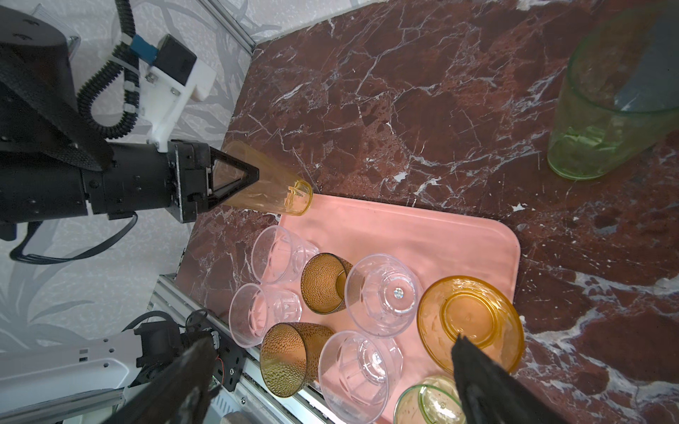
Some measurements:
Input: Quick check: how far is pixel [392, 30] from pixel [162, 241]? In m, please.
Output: 0.765
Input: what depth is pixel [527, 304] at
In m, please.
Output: 0.268
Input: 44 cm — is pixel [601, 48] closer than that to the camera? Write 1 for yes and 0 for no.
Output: 1
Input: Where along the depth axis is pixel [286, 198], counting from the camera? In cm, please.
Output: 38.6
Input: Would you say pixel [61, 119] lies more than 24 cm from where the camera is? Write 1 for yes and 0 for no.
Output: 0
